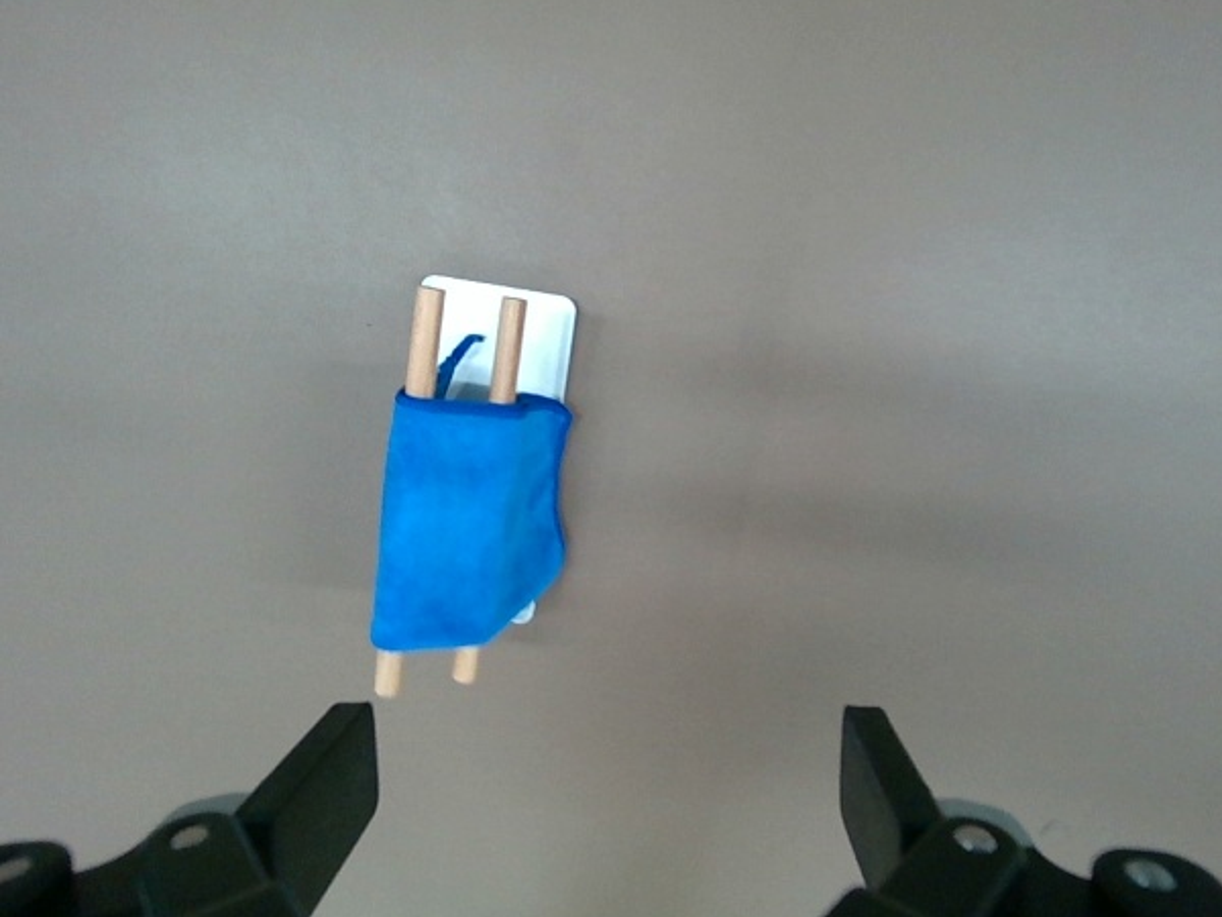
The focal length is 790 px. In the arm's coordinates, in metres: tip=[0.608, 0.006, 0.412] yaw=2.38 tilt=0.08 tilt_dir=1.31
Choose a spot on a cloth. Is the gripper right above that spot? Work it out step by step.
Cloth: at (473, 543)
Spot straight below the gripper: (621, 449)
Offset right in the picture ~ -0.088 m
Offset up in the picture ~ -0.035 m
Picture right, in the arm's axes = (cos(yaw), sin(yaw)) = (cos(2.38), sin(2.38)) = (-0.724, 0.690)
Picture up, in the arm's axes = (-sin(yaw), cos(yaw)) = (-0.690, -0.724)
Move = offset right * picture right + offset up * picture up = -0.088 * (-0.724, 0.690) + (-0.035) * (-0.690, -0.724) = (0.088, -0.035) m
Goal = tip + move = (0.608, 0.006) + (0.088, -0.035) = (0.696, -0.029) m
Distance to move = sqrt(0.088**2 + (-0.035)**2) = 0.095 m
Lined up (within 0.02 m)? 0.095 >= 0.02, so no
